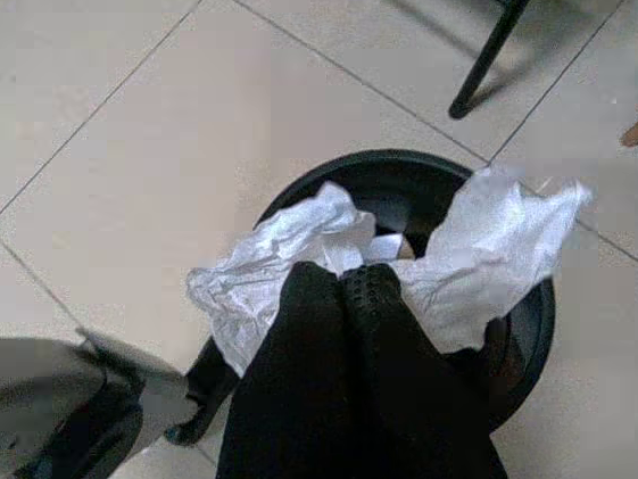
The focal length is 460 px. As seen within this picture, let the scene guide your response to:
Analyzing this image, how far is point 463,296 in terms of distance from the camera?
0.11 metres

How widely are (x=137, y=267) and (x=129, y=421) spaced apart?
36.7cm

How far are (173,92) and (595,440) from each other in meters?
0.75

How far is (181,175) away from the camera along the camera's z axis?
2.249 ft

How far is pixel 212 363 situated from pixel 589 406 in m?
0.45

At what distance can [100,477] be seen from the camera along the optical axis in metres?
0.32

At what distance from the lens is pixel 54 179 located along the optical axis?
725 millimetres

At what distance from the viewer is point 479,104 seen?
648 millimetres

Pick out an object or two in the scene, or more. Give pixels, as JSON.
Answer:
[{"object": "black rubbish bin", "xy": [512, 318]}]

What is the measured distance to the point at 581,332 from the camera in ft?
1.84

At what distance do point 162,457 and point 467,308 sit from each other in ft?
1.91

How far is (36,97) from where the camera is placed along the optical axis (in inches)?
30.59

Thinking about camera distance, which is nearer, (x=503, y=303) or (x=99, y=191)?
(x=503, y=303)

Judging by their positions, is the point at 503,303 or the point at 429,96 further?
the point at 429,96

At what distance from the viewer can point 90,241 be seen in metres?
0.68

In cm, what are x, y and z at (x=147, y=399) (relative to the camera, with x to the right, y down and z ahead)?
(-13.8, 12.9, 36.2)

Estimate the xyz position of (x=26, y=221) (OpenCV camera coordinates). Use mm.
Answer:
(-462, -29, 712)

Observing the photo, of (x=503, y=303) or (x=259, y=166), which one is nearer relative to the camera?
(x=503, y=303)
